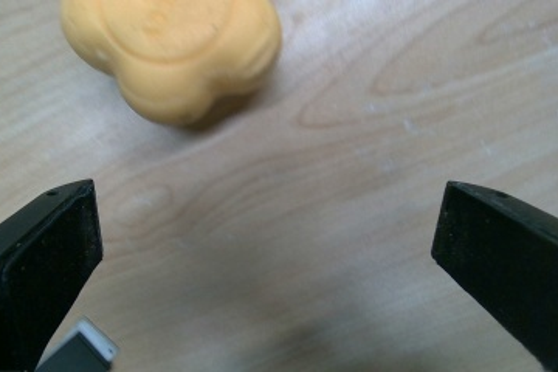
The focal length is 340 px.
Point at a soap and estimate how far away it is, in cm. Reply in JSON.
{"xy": [186, 51], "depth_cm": 9.0}
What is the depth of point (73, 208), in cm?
7.7
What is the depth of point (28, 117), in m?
0.131
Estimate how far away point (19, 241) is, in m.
0.061
